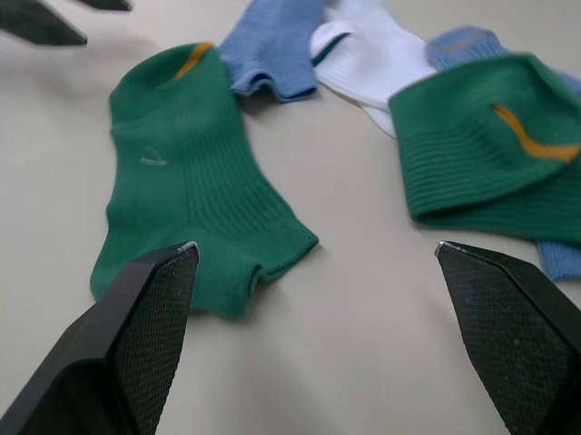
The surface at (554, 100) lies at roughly 17.0 centimeters from the camera.
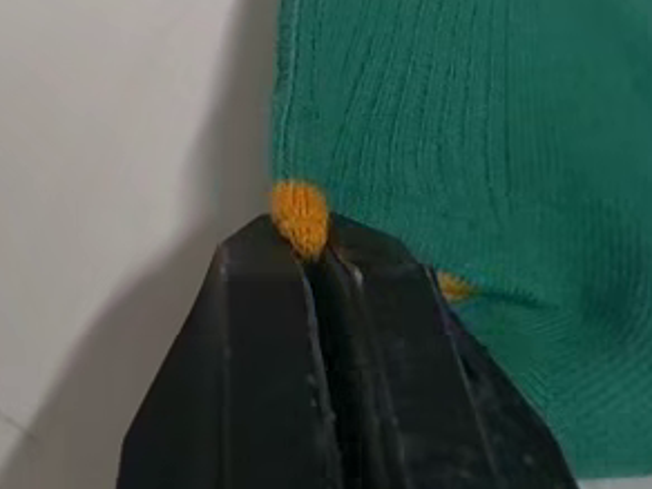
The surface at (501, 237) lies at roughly 11.8 centimeters from the camera.
